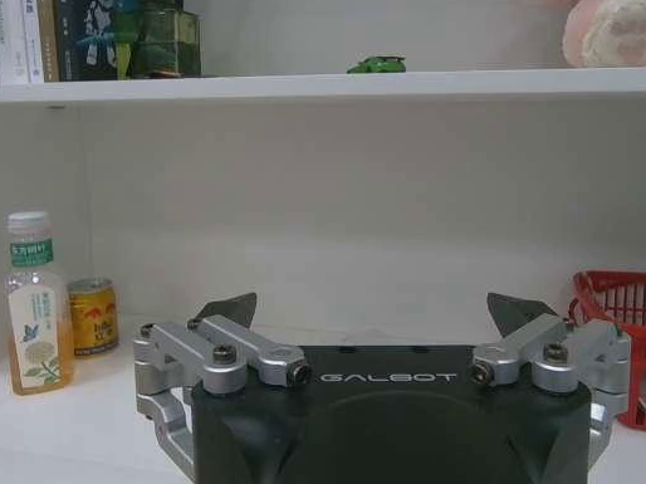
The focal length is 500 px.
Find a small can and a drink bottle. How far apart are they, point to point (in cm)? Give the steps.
Small can: at (93, 316), depth ≈ 63.1 cm
Drink bottle: at (37, 302), depth ≈ 54.4 cm
Gap in the image plane ≈ 4.2 cm
Depth gap = 63.1 − 54.4 = 8.7 cm
Straight-line distance = √(gap in the image plane² + depth gap²) = √(4.2² + 8.7²) = 9.7 cm
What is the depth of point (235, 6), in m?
0.682
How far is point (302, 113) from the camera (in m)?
0.681
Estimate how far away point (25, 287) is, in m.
0.540
